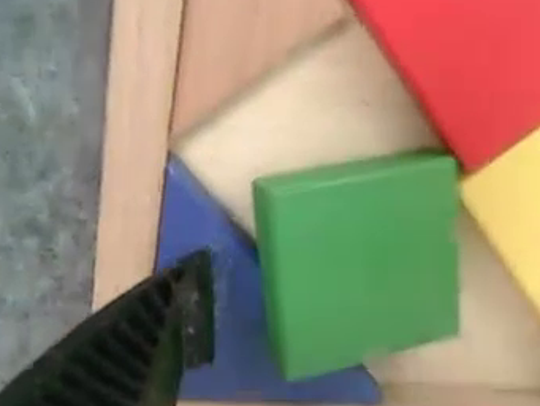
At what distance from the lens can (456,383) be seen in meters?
0.168

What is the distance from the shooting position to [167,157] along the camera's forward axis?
0.416 feet

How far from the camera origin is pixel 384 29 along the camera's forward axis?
0.395 feet

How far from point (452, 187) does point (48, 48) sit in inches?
2.99

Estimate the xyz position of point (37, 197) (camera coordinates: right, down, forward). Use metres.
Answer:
(-0.044, -0.001, 0.134)

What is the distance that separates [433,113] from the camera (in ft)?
0.423

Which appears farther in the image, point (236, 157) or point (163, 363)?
point (236, 157)

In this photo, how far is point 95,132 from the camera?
0.132 meters

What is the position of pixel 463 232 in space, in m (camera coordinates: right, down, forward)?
(0.040, 0.006, 0.149)

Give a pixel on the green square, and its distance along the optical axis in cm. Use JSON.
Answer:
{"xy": [360, 257], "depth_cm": 13.1}

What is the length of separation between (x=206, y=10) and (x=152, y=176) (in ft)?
0.098

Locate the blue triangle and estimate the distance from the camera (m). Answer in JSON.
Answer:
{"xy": [230, 324], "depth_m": 0.144}

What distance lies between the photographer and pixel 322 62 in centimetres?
12.9

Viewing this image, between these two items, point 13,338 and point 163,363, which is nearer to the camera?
point 163,363

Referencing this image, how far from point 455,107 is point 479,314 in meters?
0.055

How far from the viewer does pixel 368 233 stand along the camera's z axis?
0.426ft

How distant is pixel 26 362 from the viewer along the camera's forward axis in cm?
14.9

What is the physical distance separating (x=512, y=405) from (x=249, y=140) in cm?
9.0
